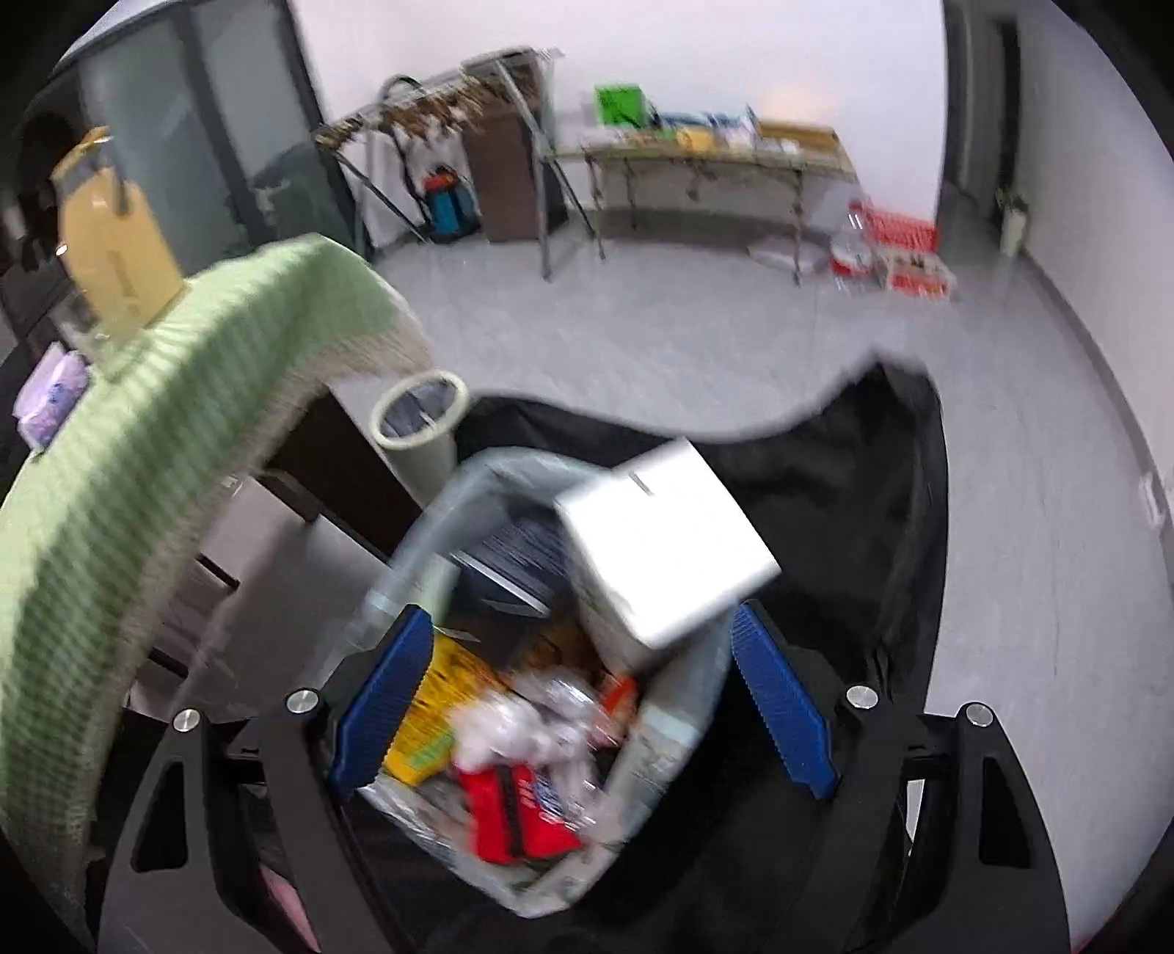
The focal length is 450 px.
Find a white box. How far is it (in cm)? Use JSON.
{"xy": [666, 551], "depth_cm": 19.1}
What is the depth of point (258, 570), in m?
1.014
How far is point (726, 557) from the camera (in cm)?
19.0
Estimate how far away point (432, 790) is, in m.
0.237
